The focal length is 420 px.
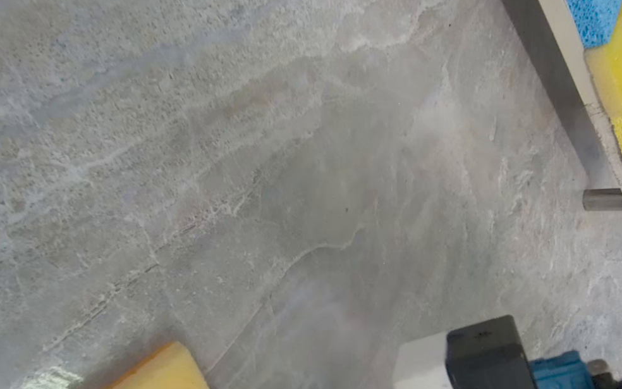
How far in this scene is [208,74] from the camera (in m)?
0.221

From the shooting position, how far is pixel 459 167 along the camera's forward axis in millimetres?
350

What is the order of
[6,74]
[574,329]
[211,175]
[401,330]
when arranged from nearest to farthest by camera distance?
[6,74] → [211,175] → [401,330] → [574,329]

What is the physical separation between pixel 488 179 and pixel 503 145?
0.039 m

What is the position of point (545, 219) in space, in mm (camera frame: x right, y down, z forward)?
(249, 27, 444)

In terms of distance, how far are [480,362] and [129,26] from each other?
0.191 meters

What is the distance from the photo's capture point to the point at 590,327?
0.525 metres

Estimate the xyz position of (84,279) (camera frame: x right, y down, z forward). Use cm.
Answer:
(-9.7, 3.5, 18.1)

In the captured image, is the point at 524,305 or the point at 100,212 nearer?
the point at 100,212

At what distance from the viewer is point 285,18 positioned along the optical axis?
25.1 cm

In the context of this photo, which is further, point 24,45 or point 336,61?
point 336,61

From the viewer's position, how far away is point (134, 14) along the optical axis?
7.97 inches

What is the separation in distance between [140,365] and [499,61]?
1.184 feet

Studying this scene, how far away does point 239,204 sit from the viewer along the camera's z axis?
226 mm

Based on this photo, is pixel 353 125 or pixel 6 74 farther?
pixel 353 125

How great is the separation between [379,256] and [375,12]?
0.151 meters

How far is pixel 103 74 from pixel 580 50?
339 mm

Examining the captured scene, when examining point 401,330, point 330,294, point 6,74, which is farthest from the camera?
point 401,330

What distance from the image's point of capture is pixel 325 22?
269 millimetres

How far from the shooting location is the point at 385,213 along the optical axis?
29.6 cm

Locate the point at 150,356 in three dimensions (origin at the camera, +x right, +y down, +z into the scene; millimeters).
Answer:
(-76, 72, 195)

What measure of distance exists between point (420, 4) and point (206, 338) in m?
0.259

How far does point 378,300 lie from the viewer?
0.948ft
